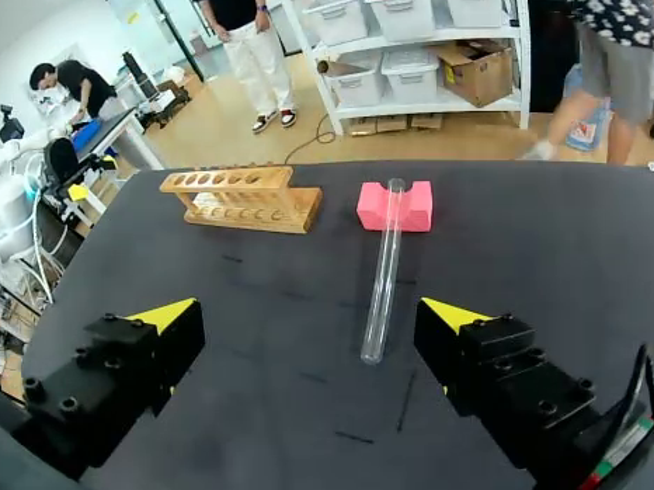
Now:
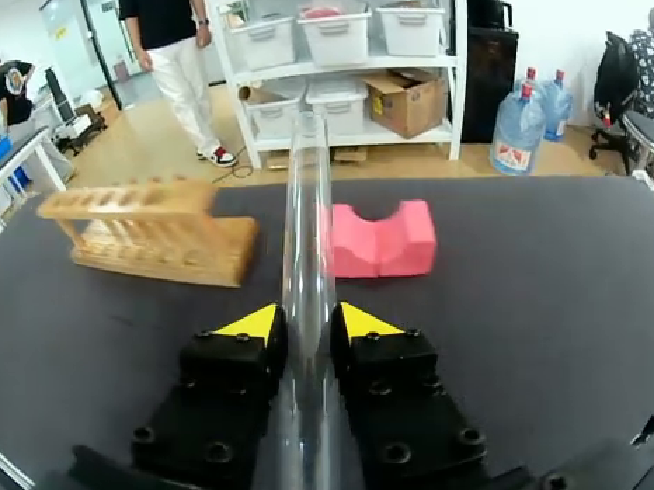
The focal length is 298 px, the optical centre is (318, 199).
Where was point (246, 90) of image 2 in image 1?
[324, 64]
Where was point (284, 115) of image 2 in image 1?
[362, 86]
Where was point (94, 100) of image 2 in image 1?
[176, 75]
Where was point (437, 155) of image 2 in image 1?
[507, 123]
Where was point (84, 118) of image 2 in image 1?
[168, 93]
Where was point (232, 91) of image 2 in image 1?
[310, 64]
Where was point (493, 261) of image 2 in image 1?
[480, 228]
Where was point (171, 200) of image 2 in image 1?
[263, 179]
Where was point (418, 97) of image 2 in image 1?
[487, 67]
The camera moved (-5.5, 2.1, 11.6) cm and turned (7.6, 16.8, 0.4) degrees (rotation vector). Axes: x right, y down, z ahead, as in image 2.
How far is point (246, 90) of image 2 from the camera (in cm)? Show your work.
Match in image 1: (324, 64)
Lens distortion: too large to triangulate
Estimated depth ≈ 140.3 cm
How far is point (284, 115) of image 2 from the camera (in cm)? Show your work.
Match in image 1: (362, 86)
Lens distortion: too large to triangulate
Estimated depth ≈ 150.3 cm
